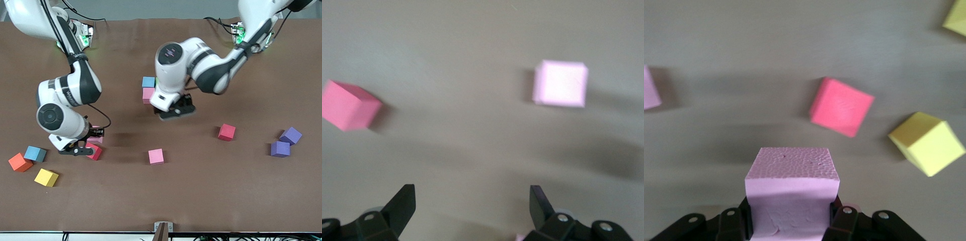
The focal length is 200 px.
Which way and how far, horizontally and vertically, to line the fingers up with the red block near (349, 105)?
Translate 207 millimeters to the left and 76 millimeters up.
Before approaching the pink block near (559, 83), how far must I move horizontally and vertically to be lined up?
125 millimeters to the right and 110 millimeters up in the gripper's own frame.
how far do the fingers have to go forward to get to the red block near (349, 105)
About 154 millimeters.
